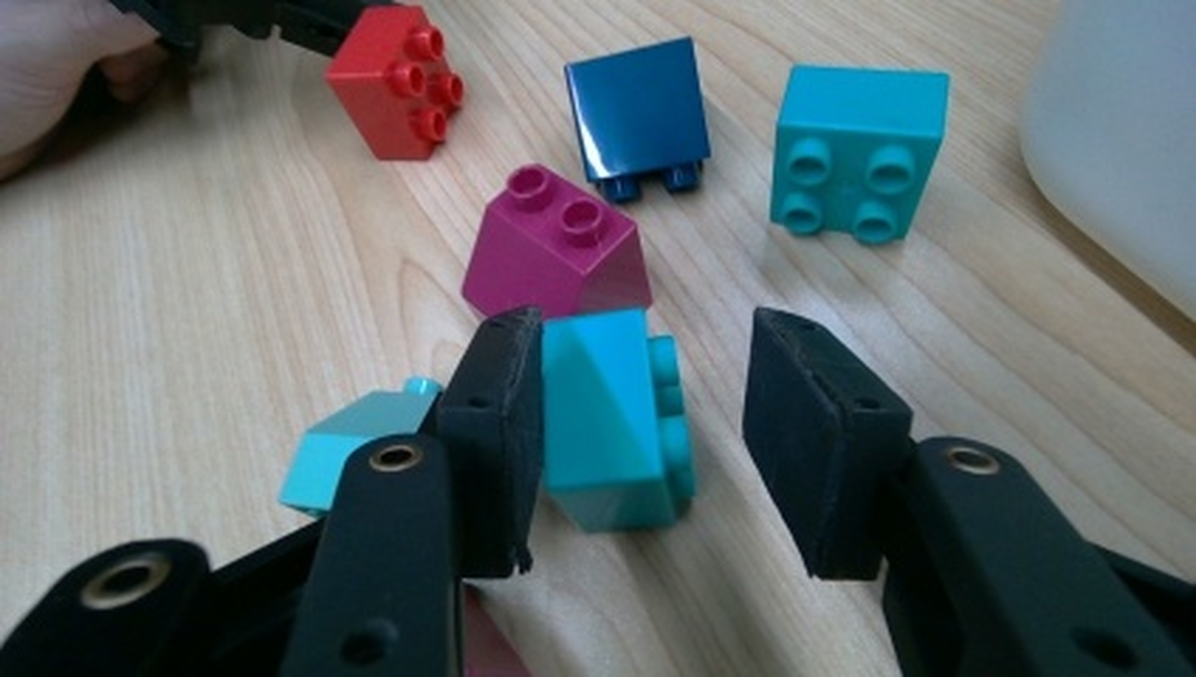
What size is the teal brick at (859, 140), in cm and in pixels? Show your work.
Actual span ≈ 3.5 cm
Opposite edges: (851, 233), (866, 70)
Apparent span = √((866 − 851)² + (233 − 70)²) = 164 px
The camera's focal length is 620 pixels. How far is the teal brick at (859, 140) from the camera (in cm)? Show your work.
Distance = focal length × actual span ÷ apparent span = 620 × 3.5 ÷ 164 = 13.2 cm
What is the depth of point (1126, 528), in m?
0.105
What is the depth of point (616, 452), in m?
0.099
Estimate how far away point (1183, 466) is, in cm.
10.8
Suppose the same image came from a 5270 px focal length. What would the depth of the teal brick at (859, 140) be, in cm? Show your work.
Distance = focal length × actual span ÷ apparent span = 5270 × 3.5 ÷ 164 = 112.5 cm
